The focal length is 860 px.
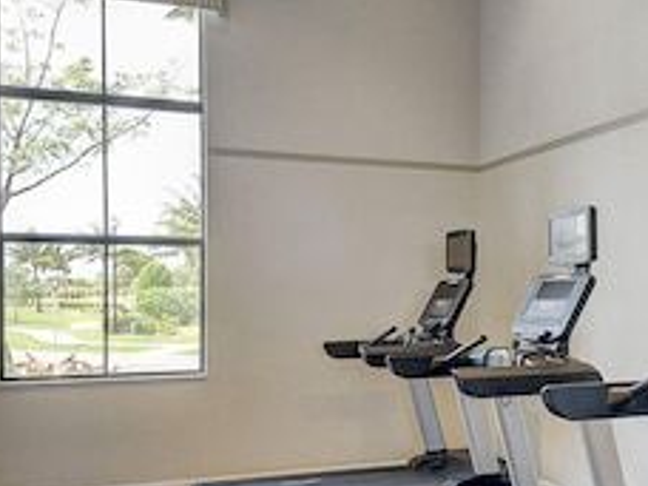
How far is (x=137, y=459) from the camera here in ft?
18.4

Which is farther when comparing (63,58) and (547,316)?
(63,58)

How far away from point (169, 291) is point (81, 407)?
0.91 m

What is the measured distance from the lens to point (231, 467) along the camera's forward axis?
5753mm

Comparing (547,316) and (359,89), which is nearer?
(547,316)

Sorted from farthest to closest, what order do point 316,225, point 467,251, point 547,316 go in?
point 316,225
point 467,251
point 547,316

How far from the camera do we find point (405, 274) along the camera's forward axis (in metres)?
6.18

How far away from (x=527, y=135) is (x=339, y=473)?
2.55m

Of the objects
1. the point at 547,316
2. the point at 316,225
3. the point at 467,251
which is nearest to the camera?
the point at 547,316

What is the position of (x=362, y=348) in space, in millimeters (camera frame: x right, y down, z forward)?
(257, 668, 5317)

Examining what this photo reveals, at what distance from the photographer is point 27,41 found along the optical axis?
5712 millimetres

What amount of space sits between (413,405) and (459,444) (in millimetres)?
703

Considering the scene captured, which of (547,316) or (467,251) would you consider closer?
(547,316)

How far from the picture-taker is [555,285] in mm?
4102

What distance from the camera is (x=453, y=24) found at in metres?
6.45

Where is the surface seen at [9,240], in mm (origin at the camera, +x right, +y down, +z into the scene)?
(-1875, 11, 5546)

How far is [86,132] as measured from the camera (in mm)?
5774

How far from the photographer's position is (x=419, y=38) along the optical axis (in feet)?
20.9

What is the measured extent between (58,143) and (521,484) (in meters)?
3.54

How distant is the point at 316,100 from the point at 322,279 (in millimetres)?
1236

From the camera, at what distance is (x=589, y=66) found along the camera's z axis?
4998mm

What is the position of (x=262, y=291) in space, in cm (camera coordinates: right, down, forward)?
(-39, 35, 589)

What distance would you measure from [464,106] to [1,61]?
3081 millimetres
